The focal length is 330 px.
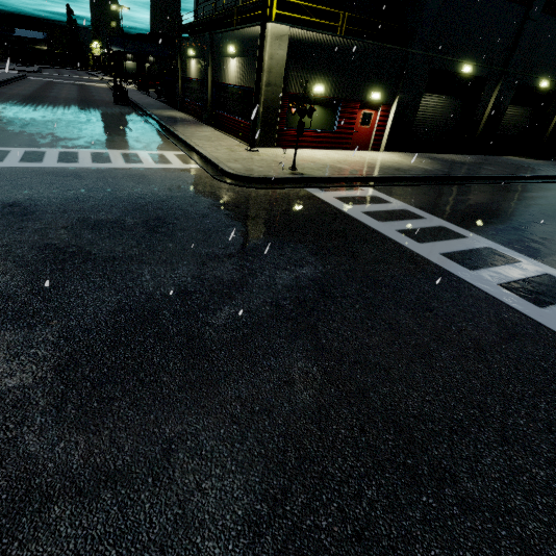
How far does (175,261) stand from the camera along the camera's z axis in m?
6.00

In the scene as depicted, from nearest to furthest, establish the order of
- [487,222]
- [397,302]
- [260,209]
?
[397,302] < [260,209] < [487,222]

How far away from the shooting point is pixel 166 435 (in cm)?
313

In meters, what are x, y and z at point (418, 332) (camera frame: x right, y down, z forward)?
(2.10, 0.82, 5.18)

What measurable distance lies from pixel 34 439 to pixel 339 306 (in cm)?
424

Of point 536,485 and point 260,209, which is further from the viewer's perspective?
point 260,209

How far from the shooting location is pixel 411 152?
21499mm

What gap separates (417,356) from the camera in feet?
15.4

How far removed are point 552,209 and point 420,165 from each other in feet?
19.4

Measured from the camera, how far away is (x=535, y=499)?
10.5 feet

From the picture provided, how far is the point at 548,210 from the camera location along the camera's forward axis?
1308 centimetres

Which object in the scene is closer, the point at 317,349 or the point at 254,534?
the point at 254,534

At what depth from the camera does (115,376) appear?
3618 millimetres

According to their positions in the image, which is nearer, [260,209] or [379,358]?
[379,358]

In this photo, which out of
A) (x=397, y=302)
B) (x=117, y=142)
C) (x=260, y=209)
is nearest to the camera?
(x=397, y=302)

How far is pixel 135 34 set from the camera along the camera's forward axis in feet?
244

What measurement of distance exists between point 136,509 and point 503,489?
10.7 ft

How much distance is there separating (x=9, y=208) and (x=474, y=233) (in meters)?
11.7

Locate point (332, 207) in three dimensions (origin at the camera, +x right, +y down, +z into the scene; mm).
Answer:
(1606, -2106, 10056)

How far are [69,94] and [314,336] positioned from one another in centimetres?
3878

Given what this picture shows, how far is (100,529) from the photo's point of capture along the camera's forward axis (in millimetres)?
2419

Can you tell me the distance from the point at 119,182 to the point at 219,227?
417cm

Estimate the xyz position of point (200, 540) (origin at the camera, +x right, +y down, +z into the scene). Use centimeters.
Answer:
(-59, 196, 247)
